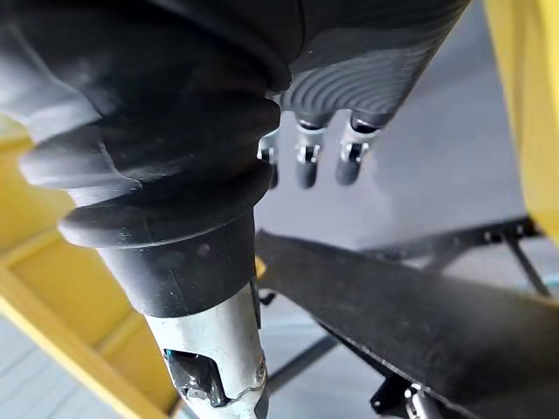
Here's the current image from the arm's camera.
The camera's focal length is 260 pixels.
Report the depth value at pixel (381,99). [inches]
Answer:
4.2 inches
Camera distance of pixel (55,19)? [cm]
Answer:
3.8 centimetres
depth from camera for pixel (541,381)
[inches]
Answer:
3.1 inches
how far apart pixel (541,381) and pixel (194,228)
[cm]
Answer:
11.5 centimetres
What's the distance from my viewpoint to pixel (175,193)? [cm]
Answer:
6.1 centimetres
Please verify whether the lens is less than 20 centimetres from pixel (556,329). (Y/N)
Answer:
Y
